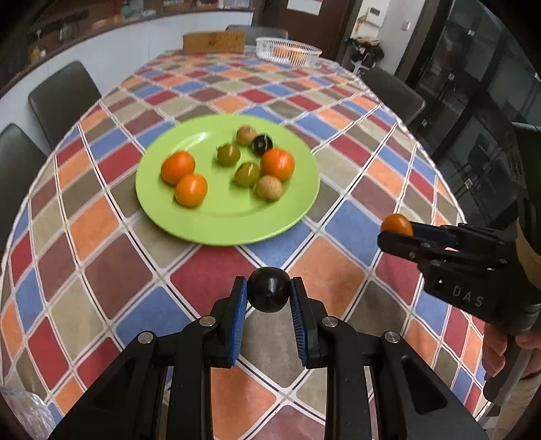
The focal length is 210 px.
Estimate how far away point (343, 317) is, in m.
0.178
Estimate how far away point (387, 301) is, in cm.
19.3
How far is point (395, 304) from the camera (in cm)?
19.2
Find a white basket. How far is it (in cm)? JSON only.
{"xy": [280, 51], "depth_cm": 54.6}
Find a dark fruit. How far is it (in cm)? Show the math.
Pixel: (269, 284)
Edges: (268, 267), (268, 312)
Span in the image = 312 - 267 = 45 px
Physical span ≈ 2.6 cm
Depth = focal length · physical span / span in the image = 210 · 2.6 / 45 = 12.1 cm
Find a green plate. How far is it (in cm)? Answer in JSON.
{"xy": [230, 217], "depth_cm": 20.2}
